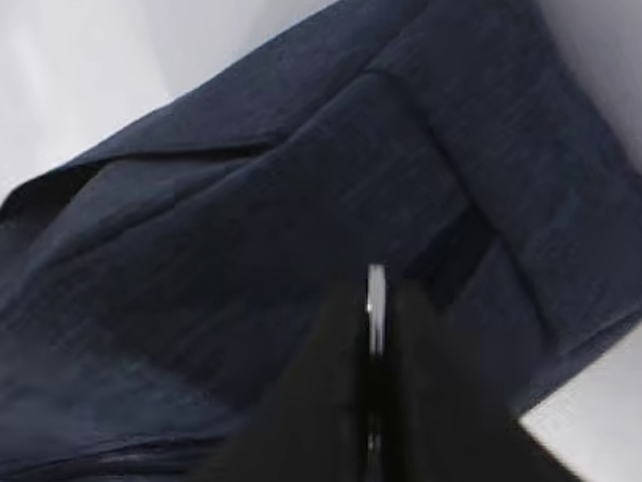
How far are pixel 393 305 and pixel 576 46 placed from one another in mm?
184

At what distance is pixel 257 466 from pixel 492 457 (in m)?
0.02

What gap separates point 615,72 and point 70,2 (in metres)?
0.33

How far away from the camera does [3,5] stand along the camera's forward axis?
505 mm

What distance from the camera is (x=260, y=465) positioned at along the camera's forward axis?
75 millimetres

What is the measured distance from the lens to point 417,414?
8.3 centimetres

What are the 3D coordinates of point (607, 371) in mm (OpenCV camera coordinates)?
(114, 52, 307)

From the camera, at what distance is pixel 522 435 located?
7.9 cm

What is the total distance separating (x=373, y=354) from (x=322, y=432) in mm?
22

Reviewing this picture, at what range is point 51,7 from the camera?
18.52 inches

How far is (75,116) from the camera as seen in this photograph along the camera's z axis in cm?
50.4

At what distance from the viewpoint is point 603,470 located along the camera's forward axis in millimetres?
331

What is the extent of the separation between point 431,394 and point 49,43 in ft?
1.51

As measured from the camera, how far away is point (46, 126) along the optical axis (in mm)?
534

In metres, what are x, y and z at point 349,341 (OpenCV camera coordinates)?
(0.004, 0.012, 0.098)

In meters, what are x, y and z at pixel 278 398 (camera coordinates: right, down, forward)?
(-0.005, 0.017, 0.087)

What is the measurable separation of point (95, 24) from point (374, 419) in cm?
39.3

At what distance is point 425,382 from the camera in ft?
0.29
